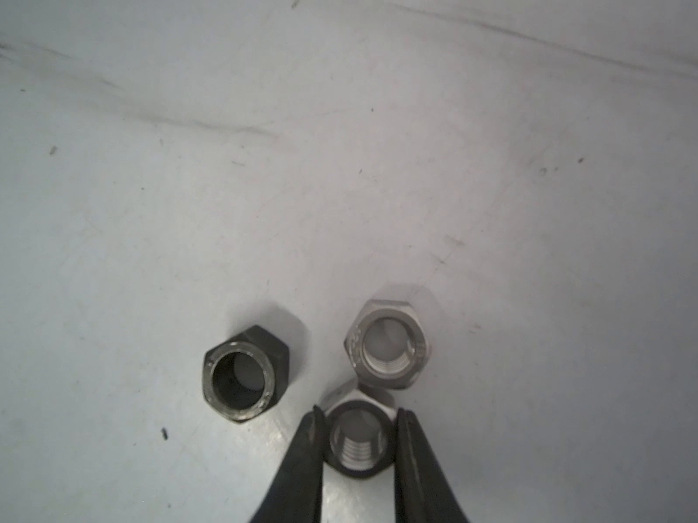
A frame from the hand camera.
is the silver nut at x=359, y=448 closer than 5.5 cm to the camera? No
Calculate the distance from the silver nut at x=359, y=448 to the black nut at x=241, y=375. From the silver nut at x=359, y=448 to the black nut at x=241, y=375 it is 4.4 cm.
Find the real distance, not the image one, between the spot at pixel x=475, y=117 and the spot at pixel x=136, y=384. The Euclidean distance from the spot at pixel x=475, y=117 to the spot at pixel x=136, y=384 measures 13.9 cm.
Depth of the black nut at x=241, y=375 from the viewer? The photo places the black nut at x=241, y=375 at a depth of 9.9 cm.
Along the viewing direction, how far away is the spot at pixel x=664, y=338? The z-distance from the camera to the spot at pixel x=664, y=338 is 8.7 cm.
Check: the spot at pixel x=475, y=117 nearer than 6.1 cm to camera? No
